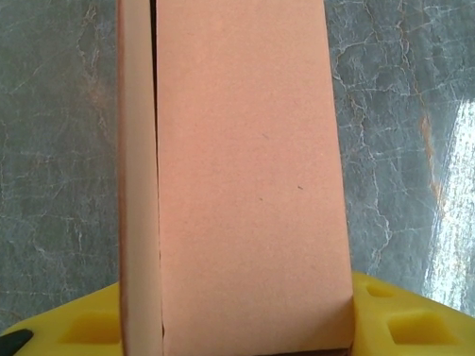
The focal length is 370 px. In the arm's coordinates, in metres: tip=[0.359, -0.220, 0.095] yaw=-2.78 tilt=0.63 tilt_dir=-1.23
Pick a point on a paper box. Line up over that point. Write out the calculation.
Paper box: pixel (236, 283)
Where the gripper would land: (254, 292)
Gap right in the picture ≈ -0.003 m
Gap up in the picture ≈ 0.006 m
Picture right, in the arm's axes = (cos(yaw), sin(yaw)) = (cos(-2.78), sin(-2.78)) = (-0.935, -0.354)
Picture up, in the arm's axes = (-sin(yaw), cos(yaw)) = (0.354, -0.935)
Move = gap right * picture right + gap up * picture up = -0.003 * (-0.935, -0.354) + 0.006 * (0.354, -0.935) = (0.005, -0.005) m
New position = tip + move = (0.359, -0.220) + (0.005, -0.005) = (0.364, -0.225) m
Length of the move = sqrt(0.005^2 + (-0.005)^2) = 0.007 m
Already lined up (within 0.02 m)? 0.007 < 0.02, so yes
